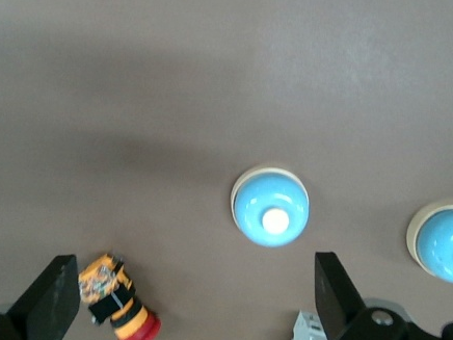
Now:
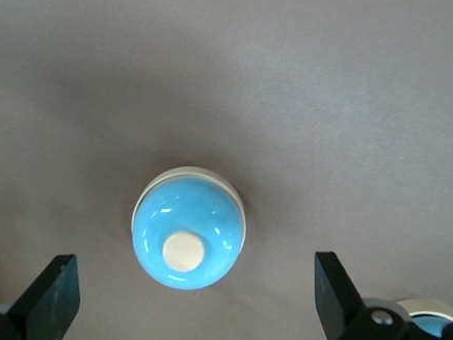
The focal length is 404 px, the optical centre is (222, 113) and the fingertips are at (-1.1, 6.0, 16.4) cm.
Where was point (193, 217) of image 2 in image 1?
[273, 198]
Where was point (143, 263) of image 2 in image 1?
[251, 237]
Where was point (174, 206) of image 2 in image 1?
[258, 195]
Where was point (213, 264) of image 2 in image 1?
[296, 223]
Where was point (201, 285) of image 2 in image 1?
[292, 238]
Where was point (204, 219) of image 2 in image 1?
[280, 197]
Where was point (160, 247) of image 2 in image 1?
[260, 223]
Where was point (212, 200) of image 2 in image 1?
[280, 183]
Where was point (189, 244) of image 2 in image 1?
[278, 215]
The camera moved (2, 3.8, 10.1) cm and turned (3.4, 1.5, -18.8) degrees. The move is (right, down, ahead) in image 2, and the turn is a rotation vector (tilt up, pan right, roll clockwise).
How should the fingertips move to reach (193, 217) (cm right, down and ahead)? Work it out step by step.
Same point in image 1: (273, 198)
Lens distortion: small
Without the rotation = (273, 198) rotated by (-3.4, -1.5, 18.8) degrees = (229, 233)
Parallax in x = 229 - 193 = 36 px
Pixels from centre = 229 - 222 = 7 px
Depth = (focal length · move right - pixels from centre · move ahead) / parallax = (404 · 2 - 7 · 10.1) / 36 = (808 - 70.7) / 36 = 737.3 / 36 = 20.5 cm
Right of the camera = (x - centre x) · depth / focal length = (193 - 222) · 20.5 / 404 = -1.5 cm
Down from the camera = (y - centre y) · depth / focal length = (217 - 113) · 20.5 / 404 = 5.3 cm
Offset = (right, down, depth) - fingertips = (-1.5, 5.3, 20.5) - (-1.1, 6.0, 16.4) = (-0.4, -0.7, 4.1) cm
Is that point where the fingertips would close? no
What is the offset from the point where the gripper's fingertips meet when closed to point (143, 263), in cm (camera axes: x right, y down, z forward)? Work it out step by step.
Same point in image 1: (251, 237)
Lens distortion: small
Without the rotation = (251, 237) rotated by (-3.4, -1.5, 18.8) degrees = (195, 264)
Parallax in x = 195 - 143 = 52 px
Pixels from centre = 195 - 222 = -27 px
Depth = (focal length · move right - pixels from centre · move ahead) / parallax = (404 · 2 - (-27) · 10.1) / 52 = (808 - (-272.7)) / 52 = 1080.7 / 52 = 20.8 cm
Right of the camera = (x - centre x) · depth / focal length = (143 - 222) · 20.8 / 404 = -4.1 cm
Down from the camera = (y - centre y) · depth / focal length = (263 - 113) · 20.8 / 404 = 7.7 cm
Offset = (right, down, depth) - fingertips = (-4.1, 7.7, 20.8) - (-1.1, 6.0, 16.4) = (-3.0, 1.7, 4.4) cm
Is that point where the fingertips would close? no
